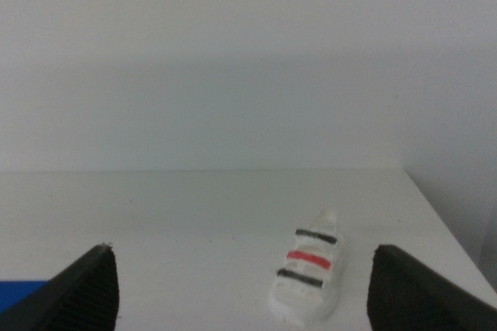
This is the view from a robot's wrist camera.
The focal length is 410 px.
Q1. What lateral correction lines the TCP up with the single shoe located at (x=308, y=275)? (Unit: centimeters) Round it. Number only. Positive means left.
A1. -7

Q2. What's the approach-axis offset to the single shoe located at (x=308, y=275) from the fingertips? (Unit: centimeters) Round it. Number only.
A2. 20

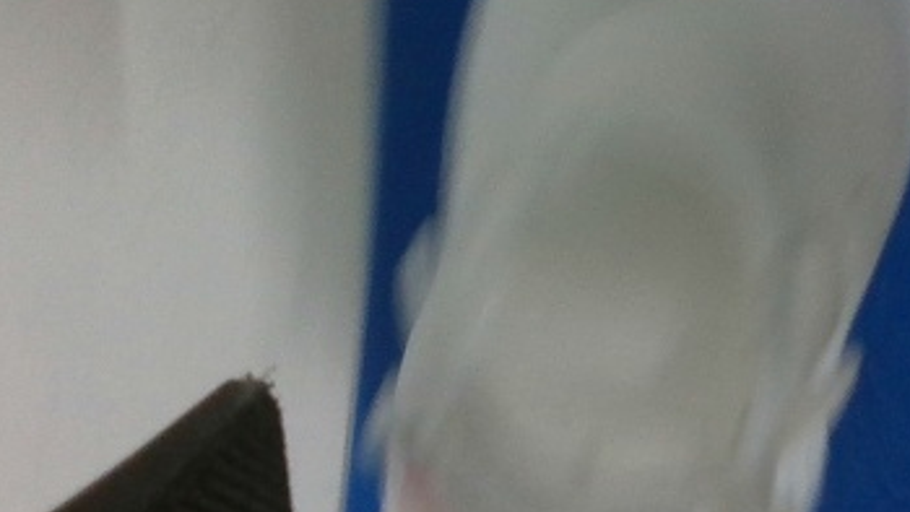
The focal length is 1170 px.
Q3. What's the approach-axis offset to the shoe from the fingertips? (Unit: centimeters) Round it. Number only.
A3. 4

